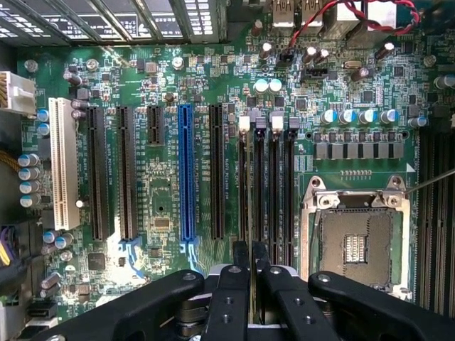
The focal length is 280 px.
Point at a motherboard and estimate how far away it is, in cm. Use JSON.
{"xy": [179, 152], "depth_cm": 18.9}
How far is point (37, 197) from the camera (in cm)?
19.3
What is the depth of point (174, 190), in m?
0.196
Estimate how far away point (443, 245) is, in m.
0.195
